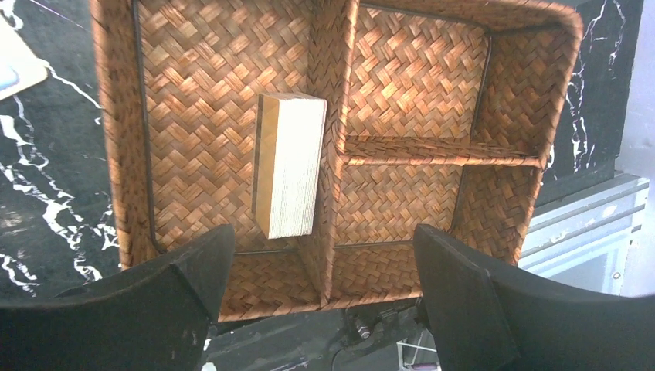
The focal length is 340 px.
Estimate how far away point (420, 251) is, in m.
0.139
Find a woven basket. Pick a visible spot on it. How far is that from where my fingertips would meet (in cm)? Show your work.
Where the fingertips would meet: pixel (310, 228), depth ≈ 14.9 cm
Woven basket: pixel (439, 73), depth ≈ 26.9 cm
Ahead = object depth - fingertip depth = 26.9 - 14.9 = 12.0 cm
Right of the fingertips ≈ 9.8 cm
Down from the fingertips ≈ -11.0 cm
Total distance = √(ahead² + right² + down²) = √(12.0² + 9.8² + (-11.0)²) = 19.0 cm
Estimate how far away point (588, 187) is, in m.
0.379
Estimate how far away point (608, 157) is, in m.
0.371
